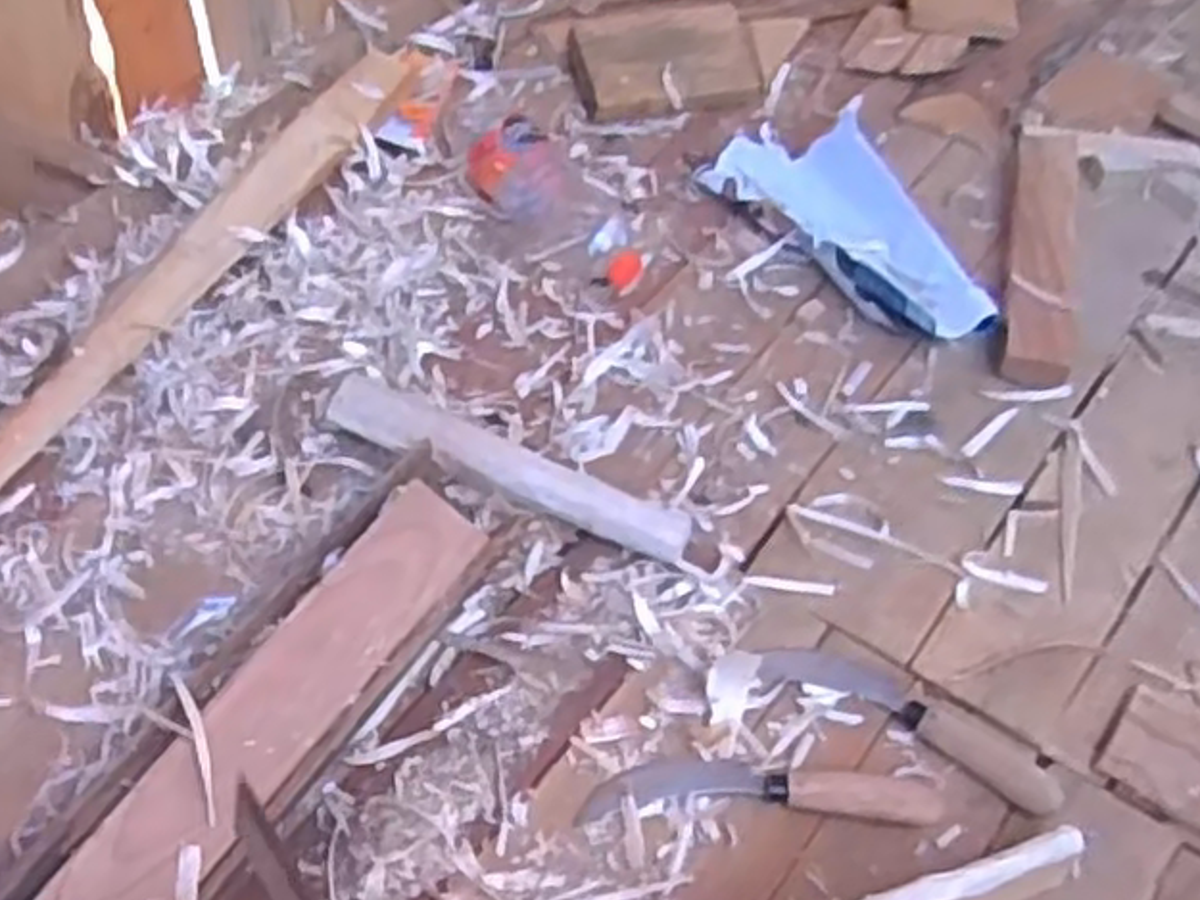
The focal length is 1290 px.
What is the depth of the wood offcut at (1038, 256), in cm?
102.7
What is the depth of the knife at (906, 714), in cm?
77.9
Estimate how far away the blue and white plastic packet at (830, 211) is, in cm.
101.8
